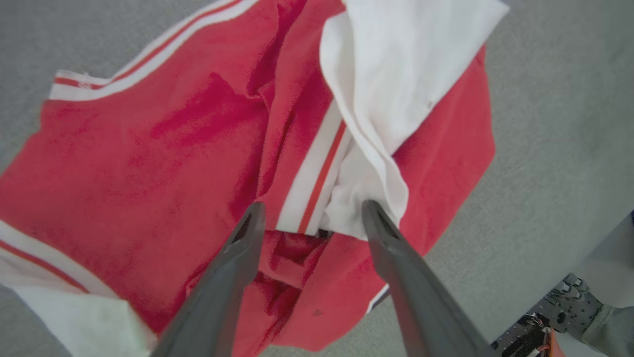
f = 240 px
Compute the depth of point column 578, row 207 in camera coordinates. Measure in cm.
21.1 cm
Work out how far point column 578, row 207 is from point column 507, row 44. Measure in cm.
16.1 cm
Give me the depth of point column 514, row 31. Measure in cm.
20.4 cm
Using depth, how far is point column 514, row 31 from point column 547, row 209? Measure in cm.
15.8 cm
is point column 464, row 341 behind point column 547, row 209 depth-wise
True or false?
false
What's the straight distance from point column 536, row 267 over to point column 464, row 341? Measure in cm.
22.6 cm
